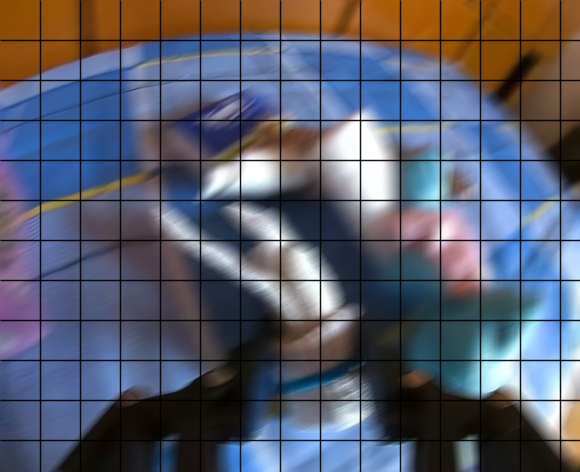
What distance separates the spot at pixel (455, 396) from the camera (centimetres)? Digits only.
6.4
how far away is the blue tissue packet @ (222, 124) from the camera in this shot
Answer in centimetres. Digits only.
18.2
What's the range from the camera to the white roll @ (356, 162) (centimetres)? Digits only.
14.5
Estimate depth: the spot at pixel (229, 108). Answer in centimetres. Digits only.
19.2
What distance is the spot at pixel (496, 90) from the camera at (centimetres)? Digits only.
78.2
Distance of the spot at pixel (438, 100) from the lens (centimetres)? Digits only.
35.3
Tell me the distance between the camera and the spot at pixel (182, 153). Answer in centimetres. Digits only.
18.4
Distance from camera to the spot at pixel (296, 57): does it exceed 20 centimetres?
Yes.
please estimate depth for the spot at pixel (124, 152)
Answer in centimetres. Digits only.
18.2
